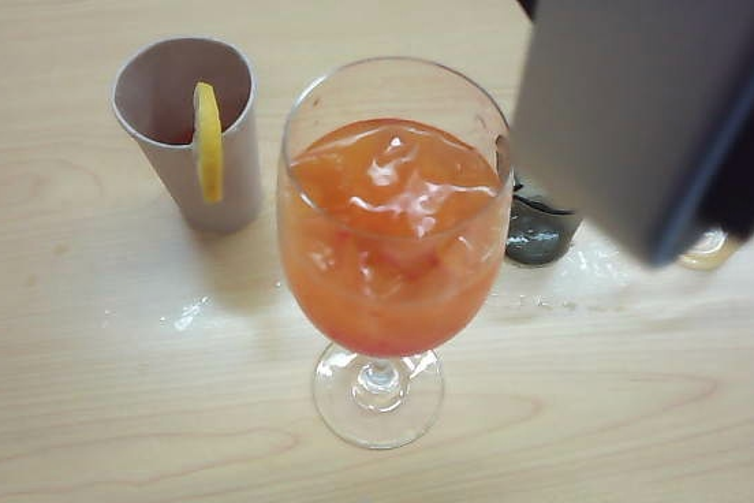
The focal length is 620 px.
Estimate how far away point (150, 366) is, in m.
0.35
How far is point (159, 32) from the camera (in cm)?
46.0
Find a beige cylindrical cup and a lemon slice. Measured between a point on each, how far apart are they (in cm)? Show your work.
Beige cylindrical cup: pixel (152, 99), depth ≈ 34.5 cm
Lemon slice: pixel (209, 136), depth ≈ 27.6 cm
Difference across the image ≈ 6.4 cm
Depth difference = 34.5 - 27.6 = 6.9 cm
Total distance = sqrt(difference across the image^2 + depth difference^2) = sqrt(6.4^2 + 6.9^2) = 9.4 cm
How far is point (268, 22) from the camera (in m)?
0.47
